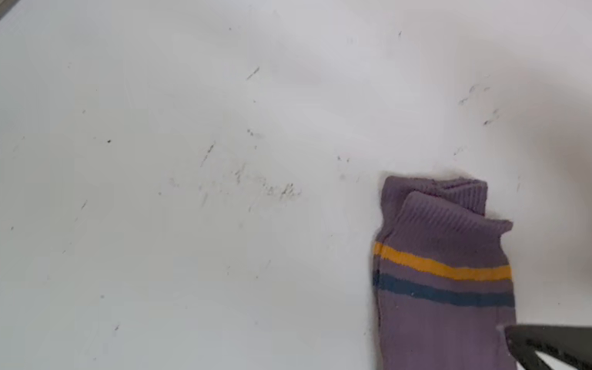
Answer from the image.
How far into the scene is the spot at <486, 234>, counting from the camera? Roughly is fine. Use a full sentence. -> Measured from the camera, the spot at <486, 234> is 34 cm away.
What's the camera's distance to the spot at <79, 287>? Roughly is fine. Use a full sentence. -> In this image, the depth of the spot at <79, 287> is roughly 30 cm.
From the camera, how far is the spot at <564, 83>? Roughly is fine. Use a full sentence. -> The range from the camera to the spot at <564, 83> is 43 cm.
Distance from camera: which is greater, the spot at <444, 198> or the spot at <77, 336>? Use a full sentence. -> Seen from the camera, of the spot at <444, 198> and the spot at <77, 336> the further one is the spot at <444, 198>.
